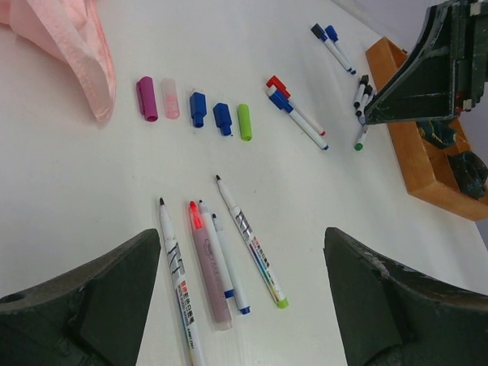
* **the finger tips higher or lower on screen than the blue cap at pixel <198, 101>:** lower
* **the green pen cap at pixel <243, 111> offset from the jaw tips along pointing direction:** 21.2 cm
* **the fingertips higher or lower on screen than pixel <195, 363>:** higher
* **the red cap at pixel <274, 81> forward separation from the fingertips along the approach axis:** 29.0 cm
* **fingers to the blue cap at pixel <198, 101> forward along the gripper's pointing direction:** 18.7 cm
